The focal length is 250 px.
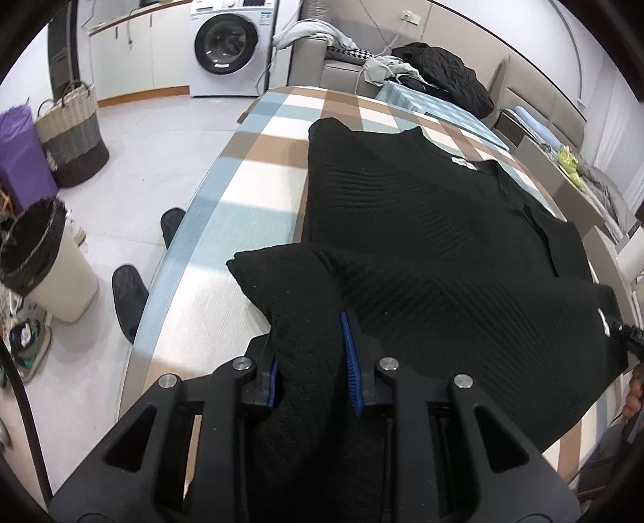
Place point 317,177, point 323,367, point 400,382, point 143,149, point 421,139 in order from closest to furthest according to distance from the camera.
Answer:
point 400,382
point 323,367
point 317,177
point 421,139
point 143,149

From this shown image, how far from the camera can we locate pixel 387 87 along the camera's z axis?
4.163 feet

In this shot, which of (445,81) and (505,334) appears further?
(445,81)

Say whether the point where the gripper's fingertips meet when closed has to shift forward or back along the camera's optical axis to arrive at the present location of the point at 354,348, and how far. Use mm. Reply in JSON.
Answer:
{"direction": "back", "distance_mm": 41}

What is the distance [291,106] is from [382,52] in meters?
2.016

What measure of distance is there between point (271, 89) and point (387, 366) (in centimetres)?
55.2

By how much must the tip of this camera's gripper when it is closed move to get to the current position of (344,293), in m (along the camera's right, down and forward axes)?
(0.020, -0.011, 0.026)

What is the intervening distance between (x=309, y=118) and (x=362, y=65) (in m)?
1.757

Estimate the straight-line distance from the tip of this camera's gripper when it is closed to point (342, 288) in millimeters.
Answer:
36

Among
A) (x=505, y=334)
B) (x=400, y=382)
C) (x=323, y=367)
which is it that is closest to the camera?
(x=400, y=382)

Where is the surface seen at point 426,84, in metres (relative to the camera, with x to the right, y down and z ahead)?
(0.810, -1.213, 1.316)

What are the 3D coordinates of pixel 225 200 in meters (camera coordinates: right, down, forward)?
(-0.079, -0.049, 0.211)

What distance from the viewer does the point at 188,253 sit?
17.2cm

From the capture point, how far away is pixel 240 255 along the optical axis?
6.18 inches

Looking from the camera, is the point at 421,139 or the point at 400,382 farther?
the point at 421,139

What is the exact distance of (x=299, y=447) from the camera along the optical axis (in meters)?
0.070

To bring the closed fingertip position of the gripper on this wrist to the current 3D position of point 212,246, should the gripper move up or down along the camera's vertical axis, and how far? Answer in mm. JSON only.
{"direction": "up", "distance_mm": 41}

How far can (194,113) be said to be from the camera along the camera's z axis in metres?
1.506

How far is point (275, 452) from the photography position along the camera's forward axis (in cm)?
6.7

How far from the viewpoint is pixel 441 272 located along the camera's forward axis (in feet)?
0.574

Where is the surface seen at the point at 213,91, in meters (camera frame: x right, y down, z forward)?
(-0.865, -1.422, 1.689)

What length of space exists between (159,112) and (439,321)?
225.2 centimetres

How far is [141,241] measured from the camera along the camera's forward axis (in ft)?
2.571

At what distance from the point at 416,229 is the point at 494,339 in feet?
0.394

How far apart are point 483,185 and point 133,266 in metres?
1.000

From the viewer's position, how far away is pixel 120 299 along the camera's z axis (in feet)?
1.938

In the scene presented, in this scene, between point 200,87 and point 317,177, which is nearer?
point 317,177
